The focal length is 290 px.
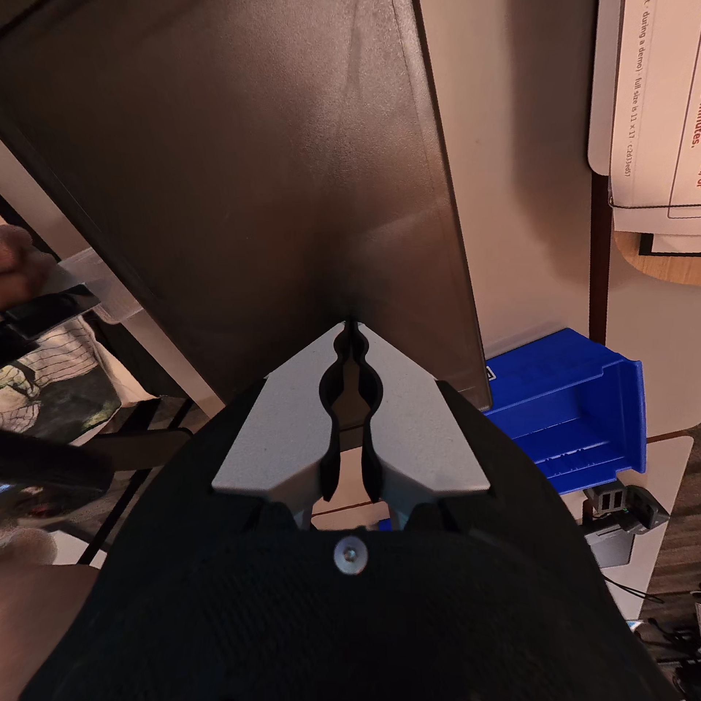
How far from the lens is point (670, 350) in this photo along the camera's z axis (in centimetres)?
41.1

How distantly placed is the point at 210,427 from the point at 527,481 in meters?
0.078

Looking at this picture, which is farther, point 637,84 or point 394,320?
point 637,84

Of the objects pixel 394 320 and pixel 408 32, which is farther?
pixel 394 320

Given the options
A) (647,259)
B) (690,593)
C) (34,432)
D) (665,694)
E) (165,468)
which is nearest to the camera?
(665,694)

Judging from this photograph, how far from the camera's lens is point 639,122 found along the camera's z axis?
0.610 ft

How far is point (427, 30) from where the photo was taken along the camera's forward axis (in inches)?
9.67

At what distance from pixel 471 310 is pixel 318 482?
118mm

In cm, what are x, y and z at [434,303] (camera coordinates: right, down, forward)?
(4.2, -2.4, 14.8)

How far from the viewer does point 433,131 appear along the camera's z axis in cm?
11.1

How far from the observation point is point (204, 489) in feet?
0.208

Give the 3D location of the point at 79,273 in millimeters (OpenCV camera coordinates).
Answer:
(-194, -55, 211)

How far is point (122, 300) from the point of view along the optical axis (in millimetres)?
237

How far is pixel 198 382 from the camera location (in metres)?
0.448

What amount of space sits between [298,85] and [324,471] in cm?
12.7

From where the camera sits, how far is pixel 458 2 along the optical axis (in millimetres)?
237

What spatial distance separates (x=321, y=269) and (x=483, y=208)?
0.265m
